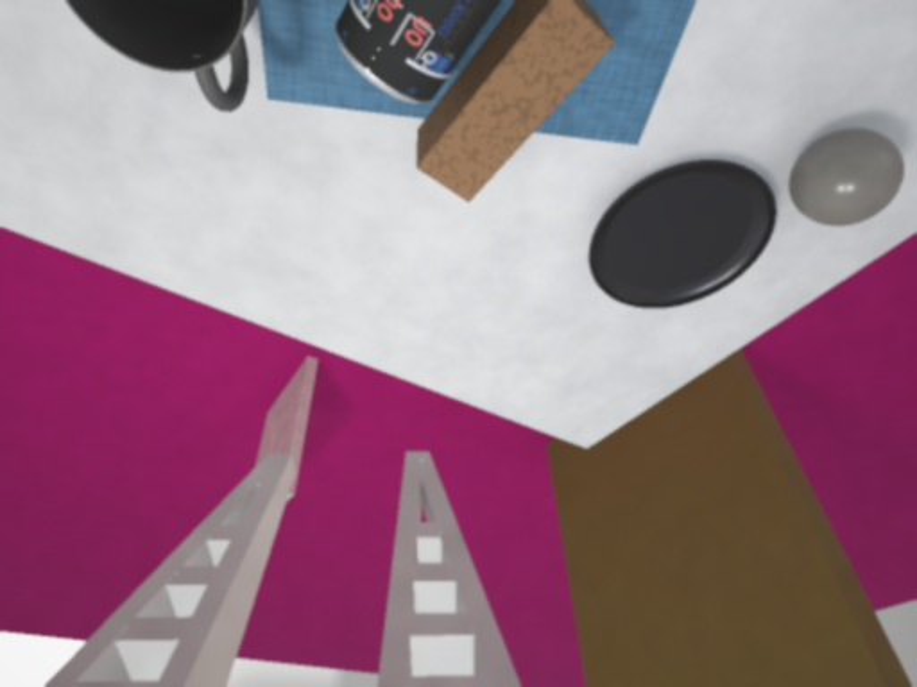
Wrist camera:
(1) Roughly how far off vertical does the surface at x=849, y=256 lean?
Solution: About 90 degrees
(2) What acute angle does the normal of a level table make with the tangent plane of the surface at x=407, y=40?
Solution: About 87 degrees
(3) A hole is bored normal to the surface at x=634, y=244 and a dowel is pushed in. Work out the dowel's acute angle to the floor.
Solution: About 90 degrees
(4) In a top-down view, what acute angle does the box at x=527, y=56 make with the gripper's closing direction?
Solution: About 52 degrees
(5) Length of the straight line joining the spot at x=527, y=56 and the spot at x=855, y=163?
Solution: About 23 centimetres
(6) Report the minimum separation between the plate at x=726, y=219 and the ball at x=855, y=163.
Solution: About 1 centimetre
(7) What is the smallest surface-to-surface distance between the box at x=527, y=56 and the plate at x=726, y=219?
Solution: About 11 centimetres
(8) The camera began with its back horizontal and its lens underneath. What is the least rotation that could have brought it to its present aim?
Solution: About 48 degrees
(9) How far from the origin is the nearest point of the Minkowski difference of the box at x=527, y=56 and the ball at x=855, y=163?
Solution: About 18 centimetres
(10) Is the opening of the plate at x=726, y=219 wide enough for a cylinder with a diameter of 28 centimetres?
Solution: No
